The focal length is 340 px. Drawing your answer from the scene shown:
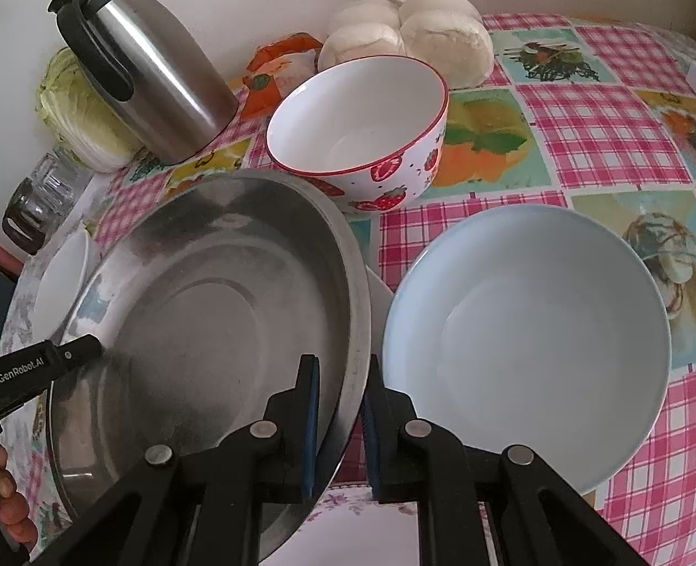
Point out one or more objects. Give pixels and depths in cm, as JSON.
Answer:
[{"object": "strawberry bowl", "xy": [362, 131], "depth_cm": 22.6}, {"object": "pale blue bowl", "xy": [528, 334], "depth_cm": 13.1}, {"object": "flowered plate", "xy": [341, 555], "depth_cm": 12.7}]

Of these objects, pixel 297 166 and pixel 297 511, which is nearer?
pixel 297 511

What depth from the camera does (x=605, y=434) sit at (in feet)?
0.306

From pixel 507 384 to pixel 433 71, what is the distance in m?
0.175

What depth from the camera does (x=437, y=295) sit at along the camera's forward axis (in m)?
0.134

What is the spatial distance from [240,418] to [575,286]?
0.557 ft

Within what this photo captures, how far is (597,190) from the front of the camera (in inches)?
6.62

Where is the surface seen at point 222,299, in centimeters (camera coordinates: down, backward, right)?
(1.0, -19.0, -7.4)

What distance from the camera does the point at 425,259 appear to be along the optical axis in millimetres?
129

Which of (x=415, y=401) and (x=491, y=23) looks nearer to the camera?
(x=415, y=401)

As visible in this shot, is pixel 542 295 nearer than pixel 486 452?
No

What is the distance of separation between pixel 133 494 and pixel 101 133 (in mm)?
467

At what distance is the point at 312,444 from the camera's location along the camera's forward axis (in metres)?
0.078

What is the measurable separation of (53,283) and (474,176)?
402mm

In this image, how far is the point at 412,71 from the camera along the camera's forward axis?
0.184 metres

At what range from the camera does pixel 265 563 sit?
0.426 feet

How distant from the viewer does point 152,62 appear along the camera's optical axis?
0.801 feet

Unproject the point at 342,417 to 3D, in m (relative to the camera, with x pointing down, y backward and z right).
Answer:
(0.043, -0.102, -0.002)
